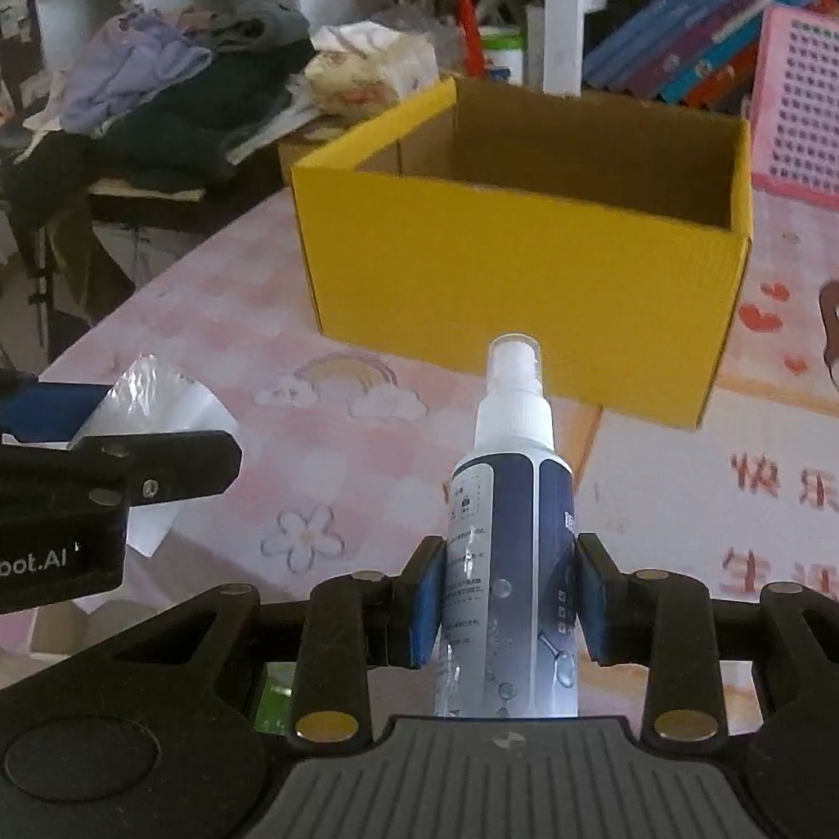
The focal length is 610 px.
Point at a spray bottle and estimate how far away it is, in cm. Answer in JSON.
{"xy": [514, 531], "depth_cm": 12.8}
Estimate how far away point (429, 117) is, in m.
0.423
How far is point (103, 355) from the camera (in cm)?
36.9
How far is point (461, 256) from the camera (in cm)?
30.3
